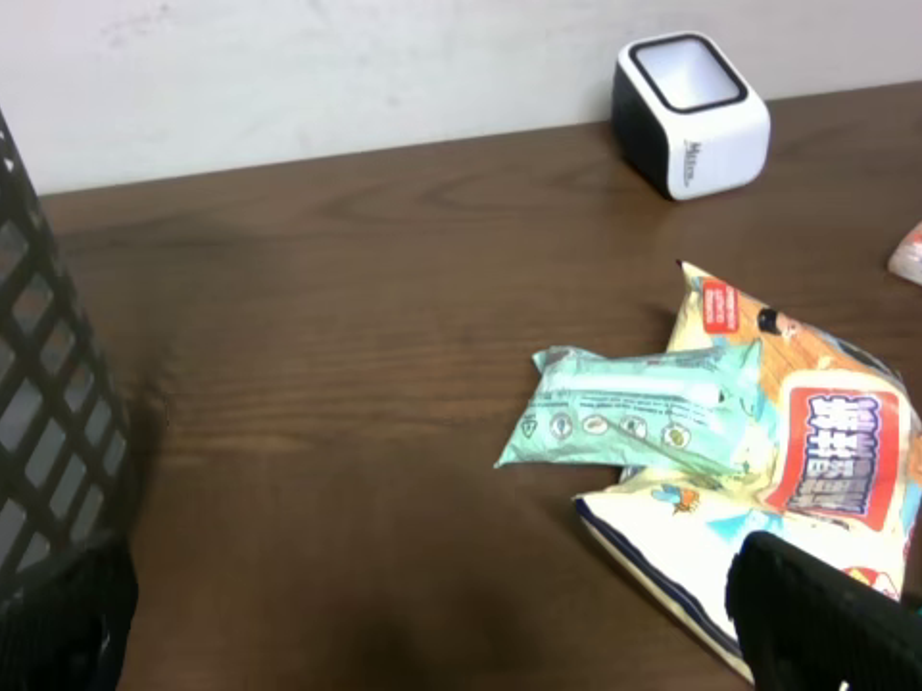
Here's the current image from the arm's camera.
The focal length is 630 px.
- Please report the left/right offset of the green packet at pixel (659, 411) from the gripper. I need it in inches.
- 4.2 in to the right
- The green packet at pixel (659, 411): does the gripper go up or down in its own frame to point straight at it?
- down
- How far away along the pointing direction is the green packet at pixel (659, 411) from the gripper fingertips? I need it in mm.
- 172 mm
